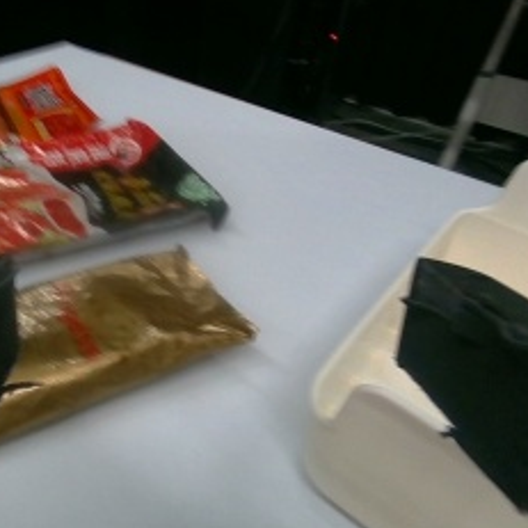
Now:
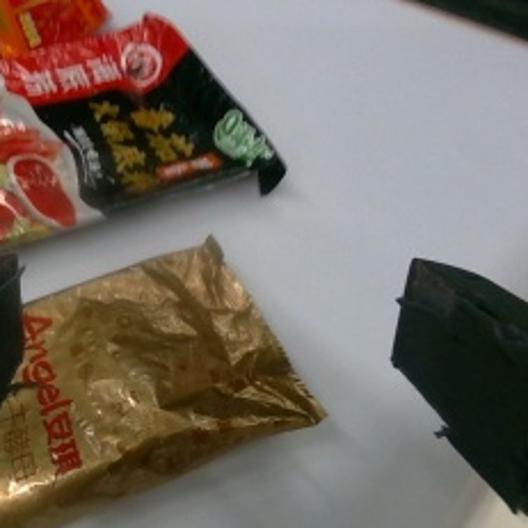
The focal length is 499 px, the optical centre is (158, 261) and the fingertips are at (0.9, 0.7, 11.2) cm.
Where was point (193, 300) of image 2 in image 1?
[169, 281]
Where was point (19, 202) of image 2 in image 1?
[48, 222]
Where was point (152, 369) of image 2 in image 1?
[144, 311]
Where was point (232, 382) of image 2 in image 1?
[196, 322]
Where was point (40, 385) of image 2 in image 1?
[69, 321]
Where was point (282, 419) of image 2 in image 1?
[229, 337]
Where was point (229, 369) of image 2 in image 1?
[194, 315]
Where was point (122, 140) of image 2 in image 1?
[115, 193]
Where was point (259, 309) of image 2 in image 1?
[213, 286]
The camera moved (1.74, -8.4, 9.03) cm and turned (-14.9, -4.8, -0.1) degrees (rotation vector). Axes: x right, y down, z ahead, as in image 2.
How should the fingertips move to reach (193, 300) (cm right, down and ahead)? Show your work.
In image 1: (169, 281)
Lens distortion: small
Corrected for the turn = (169, 281) rotated by (14.9, 4.8, 0.1) degrees = (212, 149)
Shift in y = 149 − 300 = -151 px
Pixels from centre = 149 − 261 = -112 px
Depth = (focal length × move down − pixels from centre × move ahead) ÷ shift = (499 × (-8.4) − (-112) × 9.03) ÷ (-151) = (-4191.6 − (-1011.36)) ÷ (-151) = -3180.24 ÷ (-151) = 21.1 cm
Right of the camera = (x − centre x) × depth ÷ focal length = (193 − 158) × 21.1 ÷ 499 = 1.5 cm
Down from the camera = (y − centre y) × depth ÷ focal length = (300 − 261) × 21.1 ÷ 499 = 1.6 cm
Offset = (right, down, depth) − fingertips = (1.5, 1.6, 21.1) − (0.9, 0.7, 11.2) = (0.6, 0.9, 9.9) cm
Would the fingertips close on that exact spot? no
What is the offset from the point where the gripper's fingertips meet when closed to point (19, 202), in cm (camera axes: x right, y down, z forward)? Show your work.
In image 1: (48, 222)
Lens distortion: small
Corrected for the turn = (48, 222) rotated by (14.9, 4.8, 0.1) degrees = (87, 87)
Shift in y = 87 − 202 = -115 px
Pixels from centre = 87 − 261 = -174 px
Depth = (focal length × move down − pixels from centre × move ahead) ÷ shift = (499 × (-8.4) − (-174) × 9.03) ÷ (-115) = (-4191.6 − (-1571.22)) ÷ (-115) = -2620.38 ÷ (-115) = 22.8 cm
Right of the camera = (x − centre x) × depth ÷ focal length = (19 − 158) × 22.8 ÷ 499 = -6.4 cm
Down from the camera = (y − centre y) × depth ÷ focal length = (202 − 261) × 22.8 ÷ 499 = -2.7 cm
Offset = (right, down, depth) − fingertips = (-6.4, -2.7, 22.8) − (0.9, 0.7, 11.2) = (-7.3, -3.4, 11.6) cm
Would the fingertips close on that exact spot? no
